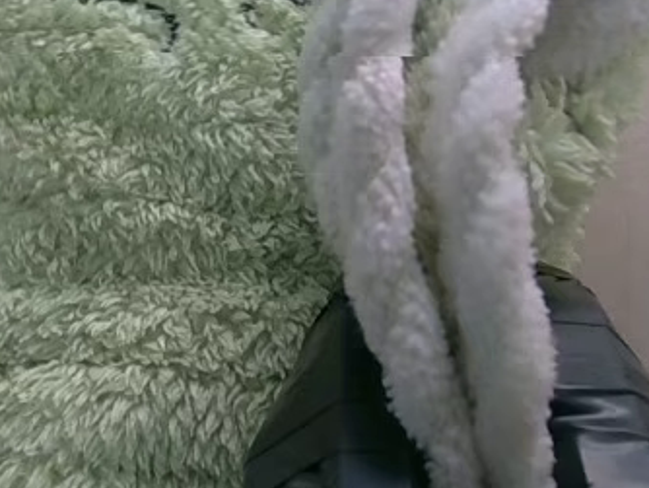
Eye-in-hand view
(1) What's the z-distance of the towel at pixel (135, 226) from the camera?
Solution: It's about 9.5 cm away.
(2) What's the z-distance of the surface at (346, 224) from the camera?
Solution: It's about 6.2 cm away.
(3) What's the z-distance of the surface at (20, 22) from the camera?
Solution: It's about 10.4 cm away.
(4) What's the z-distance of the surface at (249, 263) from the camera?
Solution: It's about 9.2 cm away.
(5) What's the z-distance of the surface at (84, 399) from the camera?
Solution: It's about 8.9 cm away.
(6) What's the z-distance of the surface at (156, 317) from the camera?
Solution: It's about 9.2 cm away.
